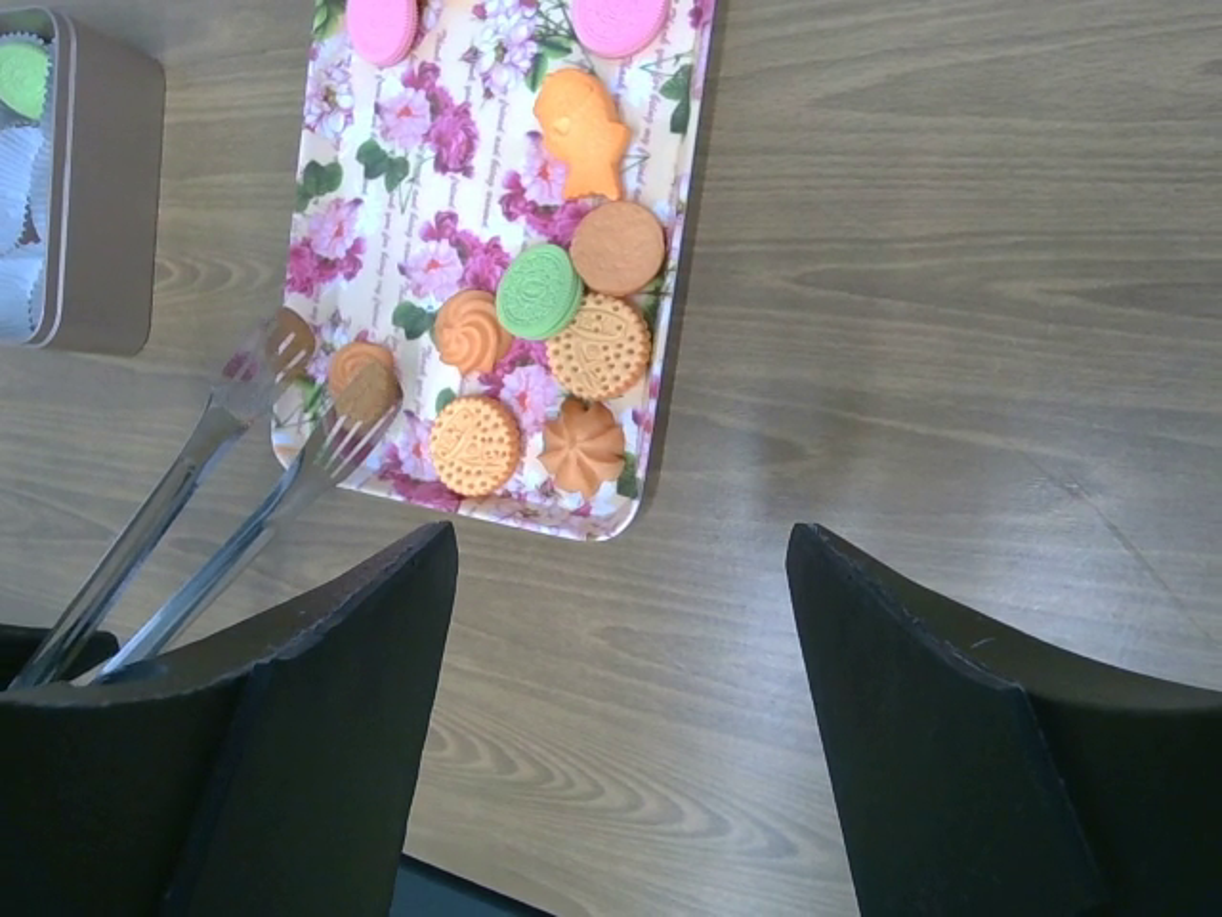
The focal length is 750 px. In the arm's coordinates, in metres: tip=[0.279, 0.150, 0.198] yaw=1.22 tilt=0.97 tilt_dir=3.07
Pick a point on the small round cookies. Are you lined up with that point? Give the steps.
Small round cookies: pixel (541, 291)
Going straight down, the gripper lands at: (778, 515)
Offset right in the image ≈ -0.098 m
Offset up in the image ≈ 0.099 m
Image right, in the arm's axes = (cos(yaw), sin(yaw)) = (cos(1.22), sin(1.22)) = (0.344, 0.939)
Image up, in the arm's axes = (-sin(yaw), cos(yaw)) = (-0.939, 0.344)
Move = offset right · image right + offset up · image up = -0.098 · (0.344, 0.939) + 0.099 · (-0.939, 0.344) = (-0.127, -0.058) m
Goal = tip + move = (0.279, 0.150) + (-0.127, -0.058) = (0.152, 0.092) m
Distance to move = √((-0.127)² + (-0.058)²) = 0.140 m
Lined up (within 0.02 m)? 0.140 ≥ 0.02, so no
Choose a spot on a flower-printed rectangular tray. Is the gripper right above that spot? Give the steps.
Flower-printed rectangular tray: pixel (409, 172)
Going straight down, the gripper lands at: (778, 515)
Offset right in the image ≈ -0.179 m
Offset up in the image ≈ 0.171 m
Image right, in the arm's axes = (cos(yaw), sin(yaw)) = (cos(1.22), sin(1.22)) = (0.344, 0.939)
Image up, in the arm's axes = (-sin(yaw), cos(yaw)) = (-0.939, 0.344)
Move = offset right · image right + offset up · image up = -0.179 · (0.344, 0.939) + 0.171 · (-0.939, 0.344) = (-0.222, -0.109) m
Goal = tip + move = (0.279, 0.150) + (-0.222, -0.109) = (0.057, 0.041) m
Distance to move = √((-0.222)² + (-0.109)²) = 0.247 m
Lined up (within 0.02 m)? 0.247 ≥ 0.02, so no
